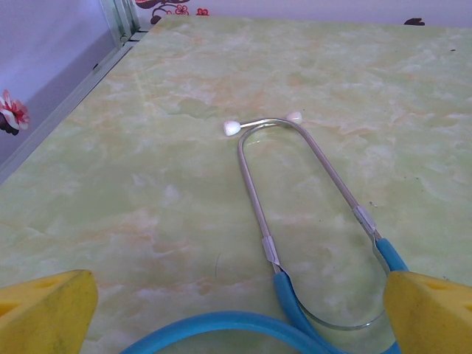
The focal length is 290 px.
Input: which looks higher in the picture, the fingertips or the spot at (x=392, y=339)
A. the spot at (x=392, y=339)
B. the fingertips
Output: B
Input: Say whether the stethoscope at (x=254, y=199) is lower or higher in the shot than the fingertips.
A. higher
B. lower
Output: A
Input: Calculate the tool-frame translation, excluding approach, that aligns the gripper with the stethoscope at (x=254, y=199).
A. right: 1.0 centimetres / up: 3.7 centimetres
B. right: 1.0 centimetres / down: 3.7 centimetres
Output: B
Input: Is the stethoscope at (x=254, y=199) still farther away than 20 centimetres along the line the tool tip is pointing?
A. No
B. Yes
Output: A
